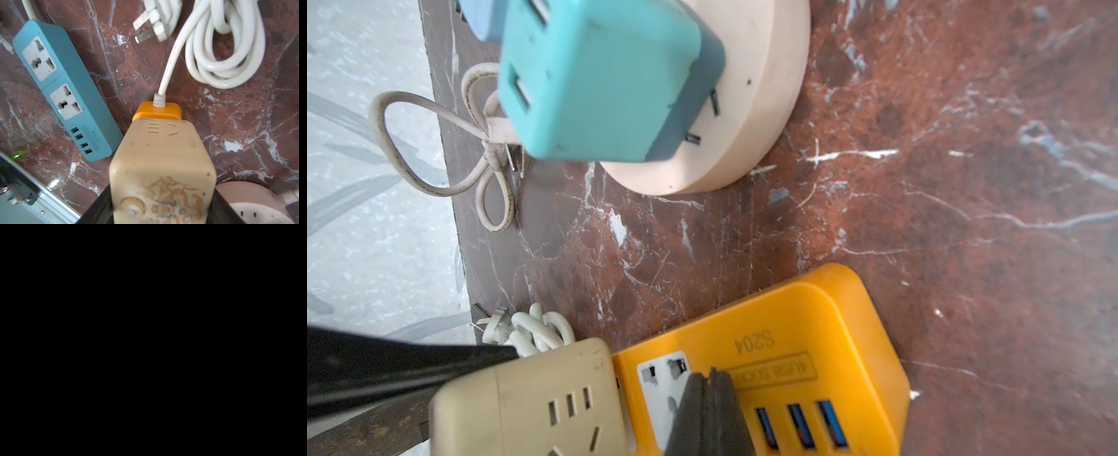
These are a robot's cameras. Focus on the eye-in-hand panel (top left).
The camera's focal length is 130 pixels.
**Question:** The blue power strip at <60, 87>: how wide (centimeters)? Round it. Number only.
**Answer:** 6

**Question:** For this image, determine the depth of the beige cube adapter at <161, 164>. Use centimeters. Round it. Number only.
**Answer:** 6

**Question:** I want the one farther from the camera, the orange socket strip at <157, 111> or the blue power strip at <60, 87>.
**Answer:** blue power strip

